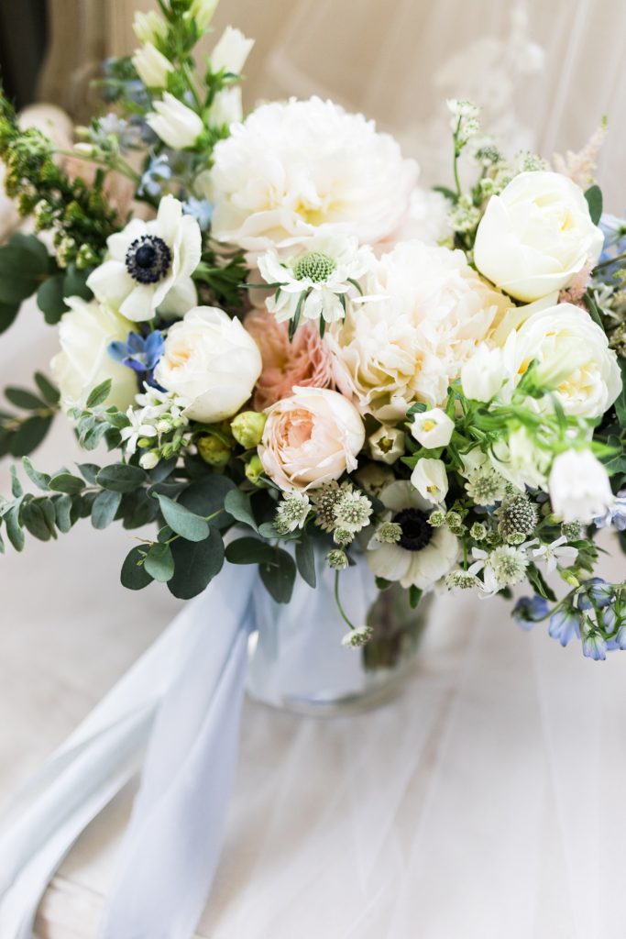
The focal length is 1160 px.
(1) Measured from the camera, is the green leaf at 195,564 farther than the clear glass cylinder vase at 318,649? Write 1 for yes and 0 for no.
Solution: 0
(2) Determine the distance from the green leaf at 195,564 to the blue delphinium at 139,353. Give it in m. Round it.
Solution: Roughly 0.12 meters
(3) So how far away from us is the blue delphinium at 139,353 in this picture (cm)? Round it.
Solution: Roughly 65 centimeters
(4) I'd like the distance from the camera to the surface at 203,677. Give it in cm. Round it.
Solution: Roughly 71 centimeters
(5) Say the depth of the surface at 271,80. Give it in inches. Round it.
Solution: Roughly 37 inches
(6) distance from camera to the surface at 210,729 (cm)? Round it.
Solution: Roughly 71 centimeters
